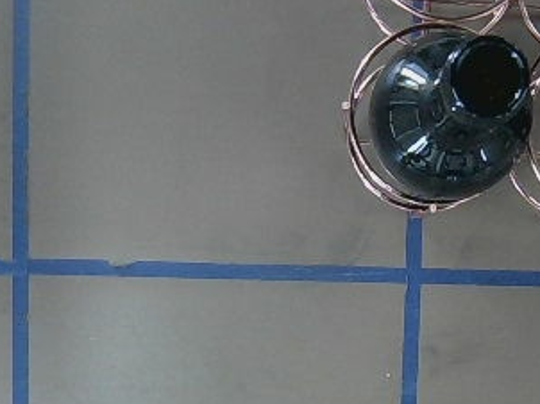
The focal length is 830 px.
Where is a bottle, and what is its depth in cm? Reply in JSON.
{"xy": [453, 93], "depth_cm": 26.2}
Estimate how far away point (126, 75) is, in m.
0.504
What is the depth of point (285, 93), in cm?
50.8
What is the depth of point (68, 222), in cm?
51.0
